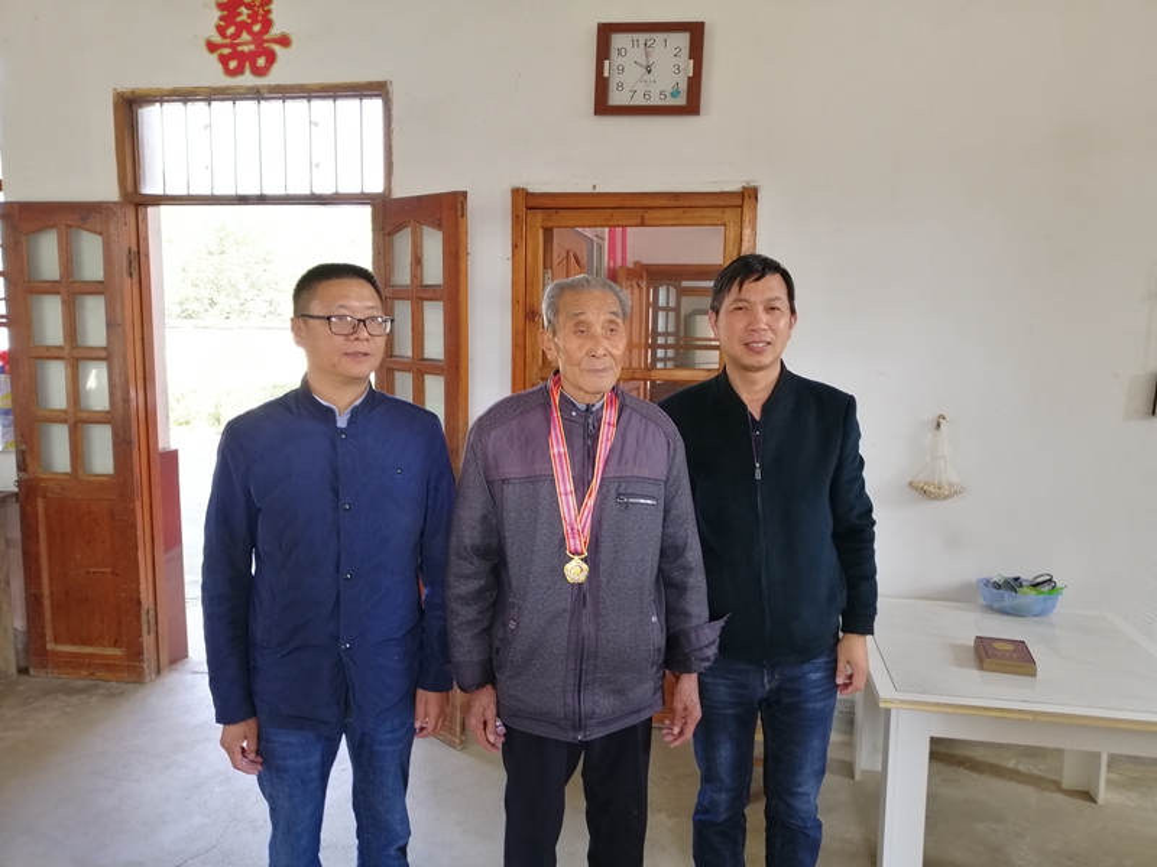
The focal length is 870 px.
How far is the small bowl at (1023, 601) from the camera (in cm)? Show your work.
Opposite edges: (977, 583), (1059, 598)
True size ~ 29.1 cm
Size in pixels = sqrt((1059 - 977)**2 + (598 - 583)**2) = 83 px
Depth = focal length * true size / size in pixels = 870 * 29.1 / 83 = 305.0 cm
